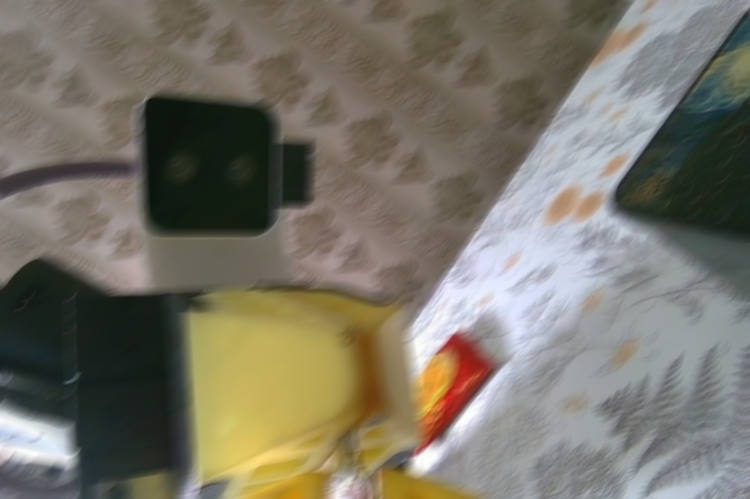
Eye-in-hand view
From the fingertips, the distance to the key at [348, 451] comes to 1.0cm.
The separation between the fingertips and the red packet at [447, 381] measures 35.7cm.
